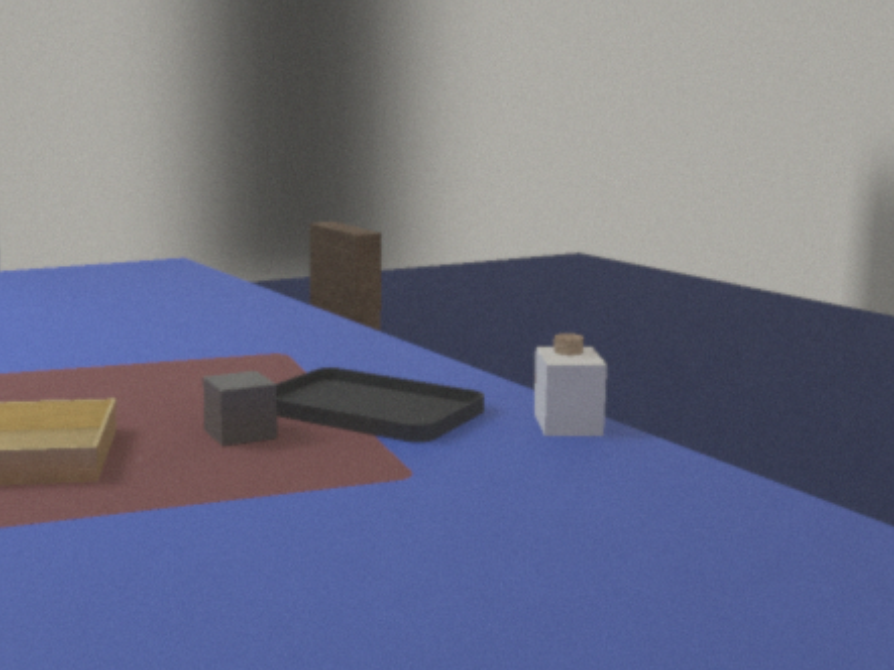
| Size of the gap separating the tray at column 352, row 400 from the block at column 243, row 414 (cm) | 2.5 |
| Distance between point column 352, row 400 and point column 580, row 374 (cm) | 21.8 |
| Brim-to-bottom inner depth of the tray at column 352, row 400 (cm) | 1.2 |
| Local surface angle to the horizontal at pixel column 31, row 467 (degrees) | 90 |
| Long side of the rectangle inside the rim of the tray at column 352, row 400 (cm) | 17.6 |
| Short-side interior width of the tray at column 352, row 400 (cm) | 11.7 |
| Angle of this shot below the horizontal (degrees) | 13 |
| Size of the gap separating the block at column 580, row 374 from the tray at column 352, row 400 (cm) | 4.5 |
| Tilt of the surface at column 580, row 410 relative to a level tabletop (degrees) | 90 |
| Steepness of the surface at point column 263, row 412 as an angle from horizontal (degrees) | 90 |
